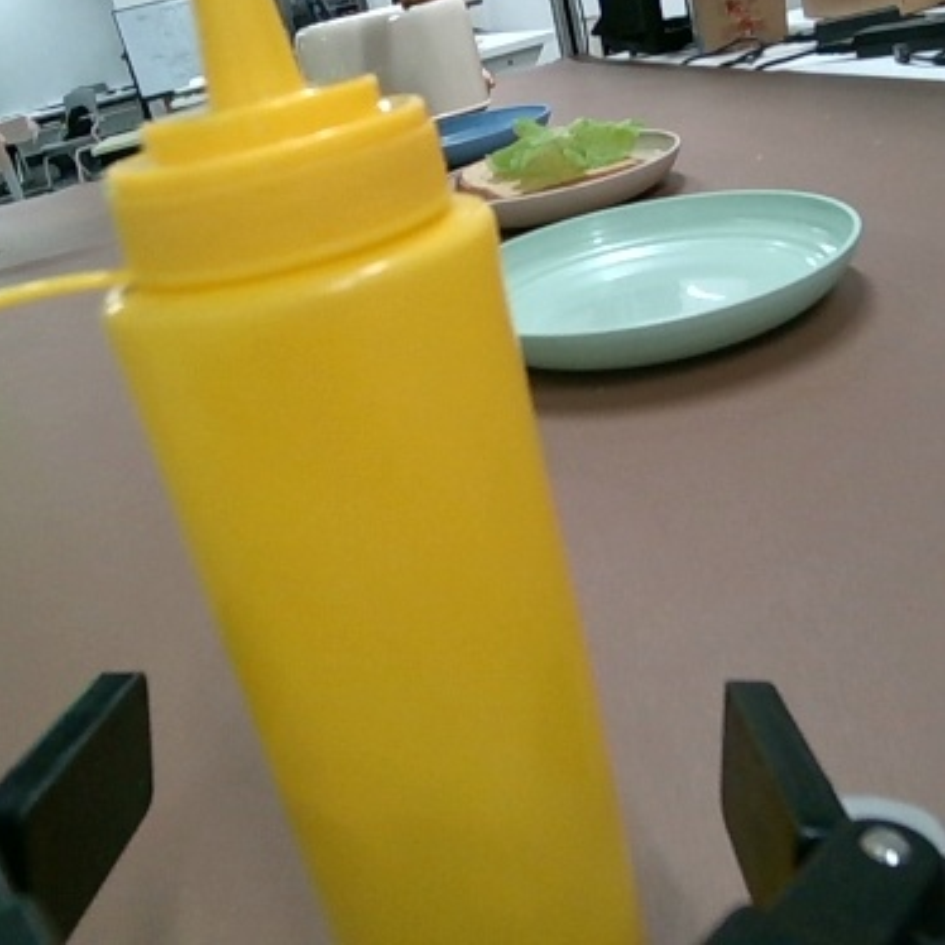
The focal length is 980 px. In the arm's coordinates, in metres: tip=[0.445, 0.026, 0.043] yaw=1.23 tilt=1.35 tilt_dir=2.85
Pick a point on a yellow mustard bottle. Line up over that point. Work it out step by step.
Yellow mustard bottle: pixel (367, 541)
Spot straight below the gripper: (512, 909)
Gap right in the picture ~ 0.008 m (measured parallel to the ground, though from here the point appears left of the landing spot)
Gap up in the picture ~ -0.041 m (measured parallel to the ground, though from here the point appears above the landing spot)
Picture right, in the arm's axes = (cos(yaw), sin(yaw)) = (cos(1.23), sin(1.23)) = (0.334, 0.942)
Picture up, in the arm's axes = (-sin(yaw), cos(yaw)) = (-0.942, 0.334)
Move = gap right * picture right + gap up * picture up = 0.008 * (0.334, 0.942) + (-0.041) * (-0.942, 0.334) = (0.041, -0.006) m
Goal = tip + move = (0.445, 0.026) + (0.041, -0.006) = (0.486, 0.020) m
Length of the move = sqrt(0.041**2 + (-0.006)**2) = 0.041 m
Lined up to begin with (within 0.02 m)? 0.041 >= 0.02, so no
